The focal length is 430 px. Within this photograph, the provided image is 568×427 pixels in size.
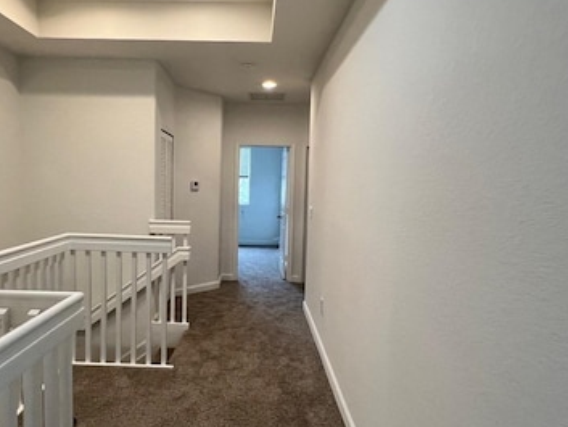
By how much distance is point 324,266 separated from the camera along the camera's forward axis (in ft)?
10.6

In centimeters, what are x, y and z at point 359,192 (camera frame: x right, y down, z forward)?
(36, -10, 215)

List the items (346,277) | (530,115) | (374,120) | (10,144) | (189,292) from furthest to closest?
(189,292), (10,144), (346,277), (374,120), (530,115)

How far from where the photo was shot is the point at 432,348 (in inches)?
49.8

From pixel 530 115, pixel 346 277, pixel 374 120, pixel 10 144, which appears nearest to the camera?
pixel 530 115

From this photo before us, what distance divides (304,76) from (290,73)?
17 centimetres

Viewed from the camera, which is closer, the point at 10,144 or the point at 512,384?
the point at 512,384

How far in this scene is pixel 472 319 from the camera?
1.05 meters

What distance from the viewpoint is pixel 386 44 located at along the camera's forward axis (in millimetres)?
1786

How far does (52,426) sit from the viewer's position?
4.05 feet

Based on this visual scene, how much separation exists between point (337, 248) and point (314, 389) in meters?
0.89

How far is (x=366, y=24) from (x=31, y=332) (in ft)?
6.32

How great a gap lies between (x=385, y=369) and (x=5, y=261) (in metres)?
2.03

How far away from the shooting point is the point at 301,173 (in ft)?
18.8

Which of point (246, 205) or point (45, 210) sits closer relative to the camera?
point (45, 210)

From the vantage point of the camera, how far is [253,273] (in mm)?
6289

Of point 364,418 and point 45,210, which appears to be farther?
point 45,210

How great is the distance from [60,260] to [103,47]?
1.74 meters

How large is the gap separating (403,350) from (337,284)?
1.19 m

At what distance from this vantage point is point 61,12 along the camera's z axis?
10.4 ft

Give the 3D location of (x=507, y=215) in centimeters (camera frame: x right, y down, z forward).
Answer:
(45, 0, 92)

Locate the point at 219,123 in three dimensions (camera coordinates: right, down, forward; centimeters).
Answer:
(-80, -109, 518)

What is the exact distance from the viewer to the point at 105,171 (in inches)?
149
